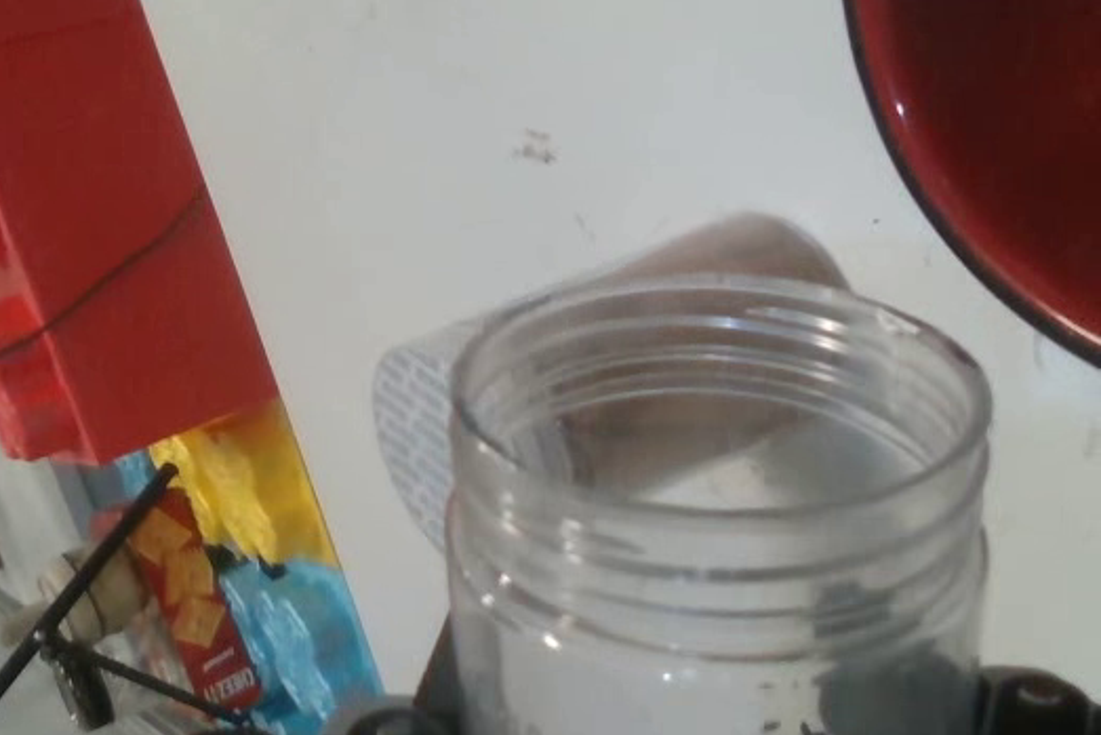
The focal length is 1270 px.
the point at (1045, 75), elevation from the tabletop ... 3.0cm
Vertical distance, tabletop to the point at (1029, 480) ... 0.0cm
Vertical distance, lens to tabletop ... 25.9cm
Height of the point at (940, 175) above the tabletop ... 5.7cm
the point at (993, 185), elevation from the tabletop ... 5.1cm
